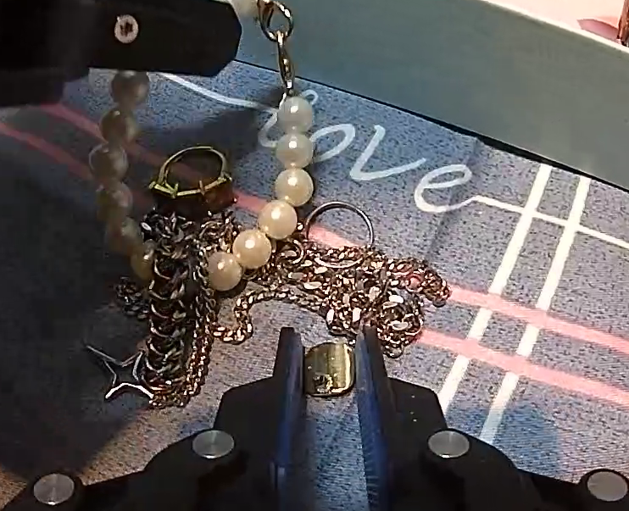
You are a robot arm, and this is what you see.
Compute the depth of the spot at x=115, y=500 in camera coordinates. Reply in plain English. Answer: I'd say 0.073 m.
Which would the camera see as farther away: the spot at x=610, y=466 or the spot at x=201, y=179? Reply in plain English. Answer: I think the spot at x=201, y=179.
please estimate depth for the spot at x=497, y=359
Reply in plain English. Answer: That's 0.123 m.
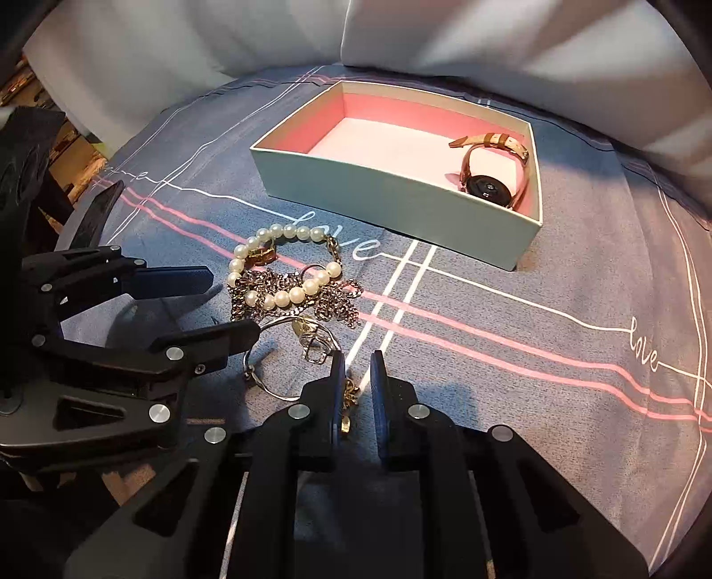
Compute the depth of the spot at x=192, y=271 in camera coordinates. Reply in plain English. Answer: I'd say 0.143 m.
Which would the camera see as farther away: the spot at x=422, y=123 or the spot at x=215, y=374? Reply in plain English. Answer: I think the spot at x=422, y=123.
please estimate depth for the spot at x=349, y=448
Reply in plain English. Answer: That's 0.117 m.
